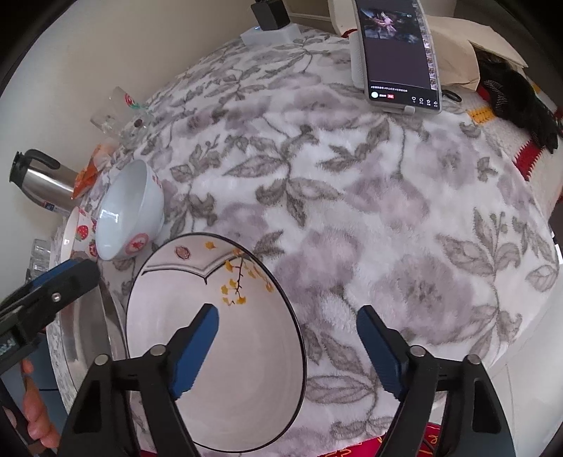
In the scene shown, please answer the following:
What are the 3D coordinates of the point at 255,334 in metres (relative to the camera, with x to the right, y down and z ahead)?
(-0.023, 0.065, 0.153)

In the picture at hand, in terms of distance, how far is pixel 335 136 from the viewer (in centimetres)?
17.0

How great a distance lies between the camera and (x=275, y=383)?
0.446 ft

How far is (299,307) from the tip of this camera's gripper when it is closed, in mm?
22

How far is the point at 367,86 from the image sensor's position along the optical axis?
14.7 cm

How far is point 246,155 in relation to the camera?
0.194m

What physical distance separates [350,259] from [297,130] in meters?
0.130

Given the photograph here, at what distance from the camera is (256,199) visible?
17.9 cm

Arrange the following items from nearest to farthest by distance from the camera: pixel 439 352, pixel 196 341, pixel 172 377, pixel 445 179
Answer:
pixel 172 377, pixel 196 341, pixel 439 352, pixel 445 179

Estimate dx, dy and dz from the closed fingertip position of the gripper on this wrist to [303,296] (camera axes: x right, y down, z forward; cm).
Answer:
(1.2, -0.2, 2.0)

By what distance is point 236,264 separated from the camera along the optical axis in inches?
6.10

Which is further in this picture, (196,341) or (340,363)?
(340,363)

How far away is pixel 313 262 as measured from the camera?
153mm

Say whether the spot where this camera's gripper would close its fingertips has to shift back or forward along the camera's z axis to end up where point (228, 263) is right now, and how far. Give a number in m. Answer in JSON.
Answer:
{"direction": "forward", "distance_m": 0.030}

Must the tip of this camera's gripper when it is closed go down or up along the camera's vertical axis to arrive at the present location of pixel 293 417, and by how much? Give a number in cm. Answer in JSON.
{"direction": "down", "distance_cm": 7.7}

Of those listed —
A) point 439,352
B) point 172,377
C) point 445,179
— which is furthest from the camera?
point 445,179

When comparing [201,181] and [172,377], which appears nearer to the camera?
[172,377]

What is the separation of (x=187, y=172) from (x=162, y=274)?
0.390 feet

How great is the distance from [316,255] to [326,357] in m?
0.073

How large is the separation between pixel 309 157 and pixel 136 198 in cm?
20.2

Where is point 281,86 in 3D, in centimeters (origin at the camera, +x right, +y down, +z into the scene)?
(-0.5, -19.8, 21.1)

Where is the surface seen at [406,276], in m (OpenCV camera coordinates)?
(0.083, 0.020, 0.130)

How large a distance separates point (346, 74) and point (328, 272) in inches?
9.01

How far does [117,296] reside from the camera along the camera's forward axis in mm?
221

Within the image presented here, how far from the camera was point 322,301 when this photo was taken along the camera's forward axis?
0.145 meters

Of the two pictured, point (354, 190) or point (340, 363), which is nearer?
point (340, 363)

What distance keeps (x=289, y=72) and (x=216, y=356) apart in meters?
0.334
